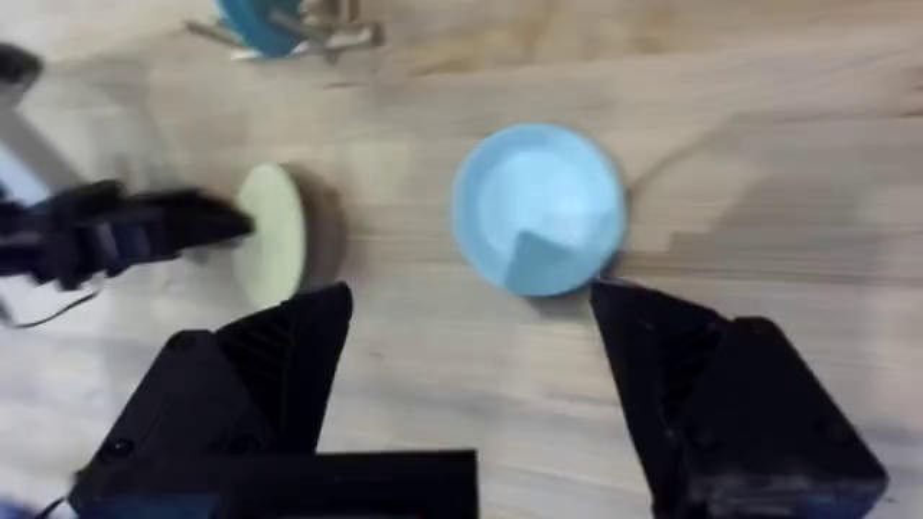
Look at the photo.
I'm about to grab the blue plate. How wide is it, in centimeters?
Answer:
11.7 centimeters
What is the depth value of the blue plate, in centimeters?
Answer:
34.8 centimeters
I want to know how far the blue plate located at (538,206) is from the dish rack located at (307,22). (Unit: centimeters)
Answer:
20.6 centimeters
